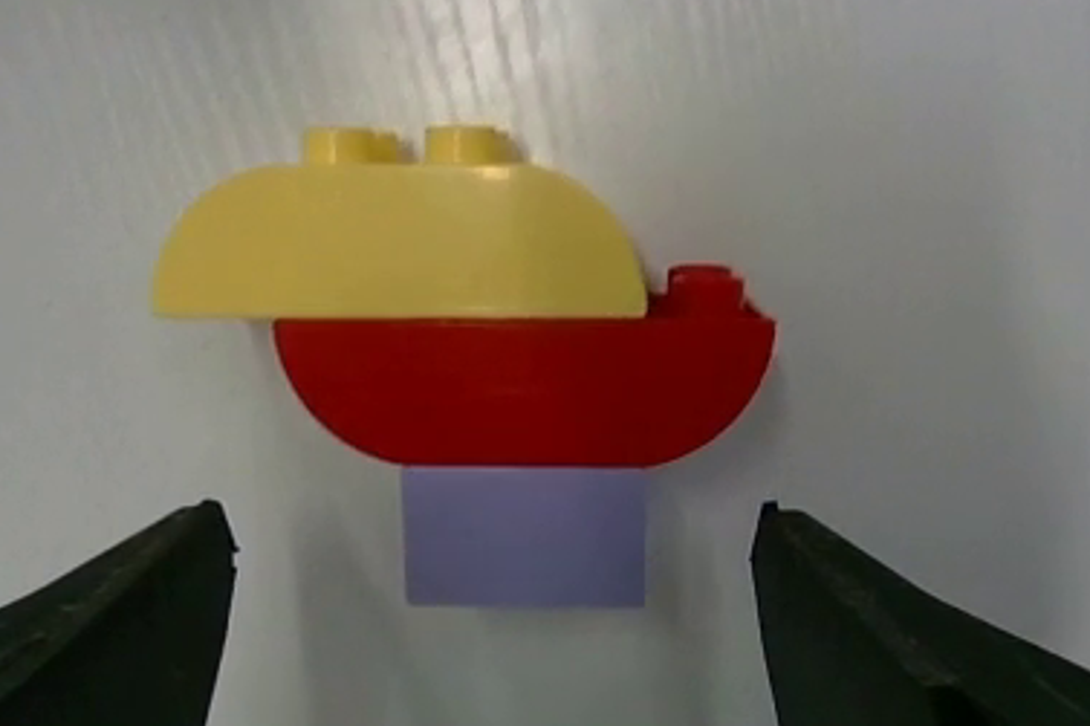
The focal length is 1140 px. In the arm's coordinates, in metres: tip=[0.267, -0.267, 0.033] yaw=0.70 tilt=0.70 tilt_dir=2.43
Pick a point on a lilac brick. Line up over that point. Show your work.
Lilac brick: pixel (524, 539)
Going straight down, the gripper lands at: (488, 541)
Offset right in the picture ≈ 0.005 m
Offset up in the picture ≈ 0.000 m
Picture right, in the arm's axes = (cos(yaw), sin(yaw)) = (cos(0.70), sin(0.70)) = (0.765, 0.644)
Picture up, in the arm's axes = (-sin(yaw), cos(yaw)) = (-0.644, 0.765)
Move = offset right × picture right + offset up × picture up = 0.005 × (0.765, 0.644) + 0.000 × (-0.644, 0.765) = (0.004, 0.003) m
Target = tip + move = (0.267, -0.267) + (0.004, 0.003) = (0.271, -0.264) m
Length of the move = √(0.004² + 0.003²) = 0.005 m
Lined up before moving (within 0.02 m)? 0.005 < 0.02, so yes
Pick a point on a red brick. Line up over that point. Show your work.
Red brick: pixel (524, 377)
Going straight down, the gripper lands at: (488, 541)
Offset right in the picture ≈ 0.005 m
Offset up in the picture ≈ 0.022 m
Picture right, in the arm's axes = (cos(yaw), sin(yaw)) = (cos(0.70), sin(0.70)) = (0.765, 0.644)
Picture up, in the arm's axes = (-sin(yaw), cos(yaw)) = (-0.644, 0.765)
Move = offset right × picture right + offset up × picture up = 0.005 × (0.765, 0.644) + 0.022 × (-0.644, 0.765) = (-0.010, 0.020) m
Target = tip + move = (0.267, -0.267) + (-0.010, 0.020) = (0.257, -0.247) m
Length of the move = √((-0.010)² + 0.020²) = 0.022 m
Lined up before moving (within 0.02 m)? 0.022 ≥ 0.02, so no
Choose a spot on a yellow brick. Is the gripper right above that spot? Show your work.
Yellow brick: pixel (400, 244)
Going straight down, the gripper lands at: (488, 541)
Offset right in the picture ≈ -0.010 m
Offset up in the picture ≈ 0.039 m
Picture right, in the arm's axes = (cos(yaw), sin(yaw)) = (cos(0.70), sin(0.70)) = (0.765, 0.644)
Picture up, in the arm's axes = (-sin(yaw), cos(yaw)) = (-0.644, 0.765)
Move = offset right × picture right + offset up × picture up = -0.010 × (0.765, 0.644) + 0.039 × (-0.644, 0.765) = (-0.033, 0.023) m
Target = tip + move = (0.267, -0.267) + (-0.033, 0.023) = (0.234, -0.244) m
Length of the move = √((-0.033)² + 0.023²) = 0.040 m
Lined up (within 0.02 m)? 0.040 ≥ 0.02, so no
